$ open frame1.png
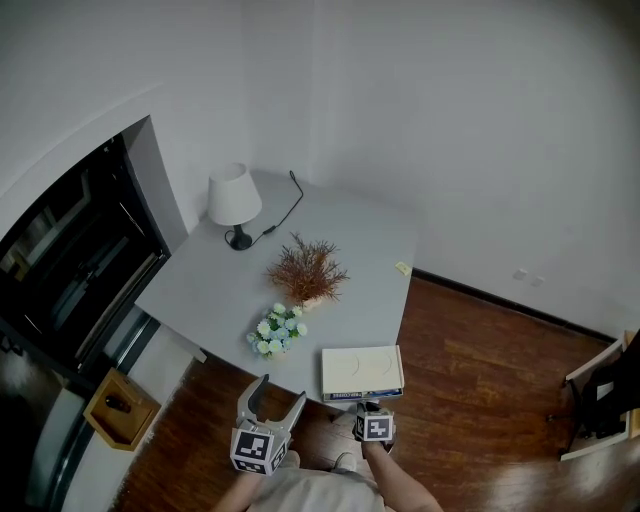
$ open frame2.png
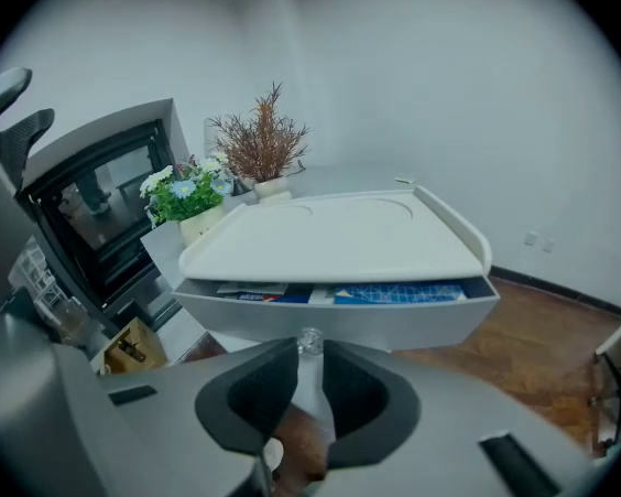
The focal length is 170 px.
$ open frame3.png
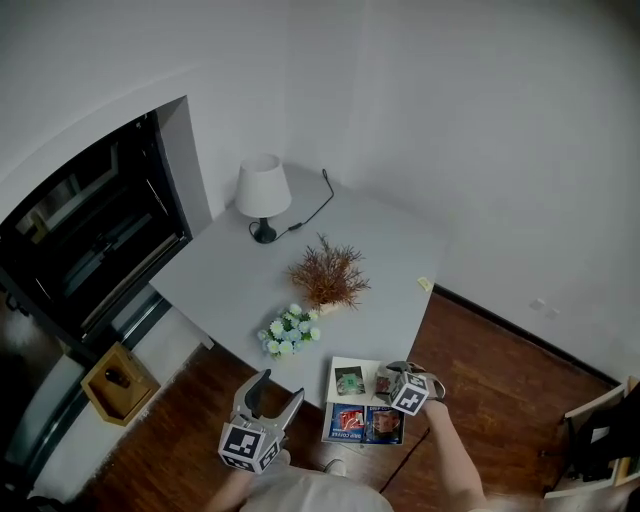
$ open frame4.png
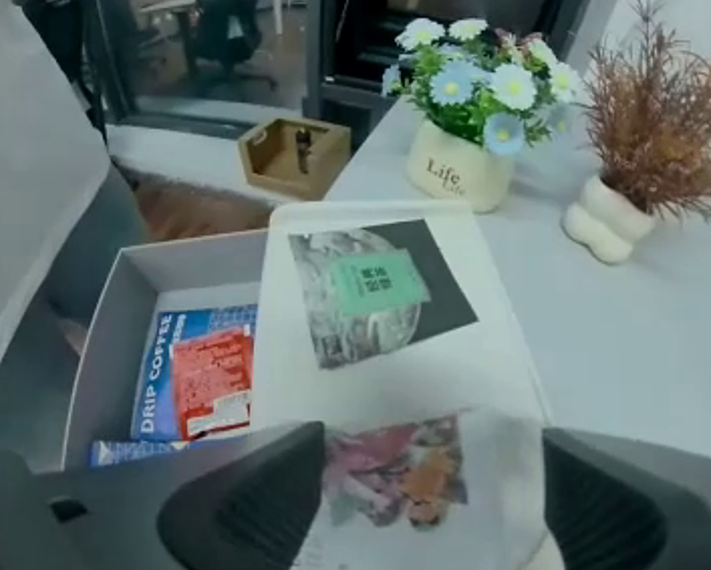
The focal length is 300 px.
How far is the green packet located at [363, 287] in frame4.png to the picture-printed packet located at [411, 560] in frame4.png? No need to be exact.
131 mm.
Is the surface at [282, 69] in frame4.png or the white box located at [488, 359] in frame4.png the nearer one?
The white box located at [488, 359] in frame4.png.
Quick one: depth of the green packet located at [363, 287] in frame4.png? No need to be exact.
167 mm.
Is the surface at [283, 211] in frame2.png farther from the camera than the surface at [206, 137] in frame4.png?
No.
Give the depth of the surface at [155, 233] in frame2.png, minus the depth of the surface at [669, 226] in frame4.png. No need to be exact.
233 mm.
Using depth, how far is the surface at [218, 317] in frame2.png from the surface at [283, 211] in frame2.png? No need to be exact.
134 mm.
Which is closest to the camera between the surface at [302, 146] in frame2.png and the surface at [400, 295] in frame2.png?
The surface at [400, 295] in frame2.png.
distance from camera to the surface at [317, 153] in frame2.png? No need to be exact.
1086 mm.
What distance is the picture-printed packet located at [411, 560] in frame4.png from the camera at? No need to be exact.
95 mm.
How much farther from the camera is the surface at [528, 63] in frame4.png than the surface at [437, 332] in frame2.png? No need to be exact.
112 mm.
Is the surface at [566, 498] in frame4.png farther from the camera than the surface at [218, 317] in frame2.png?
No.
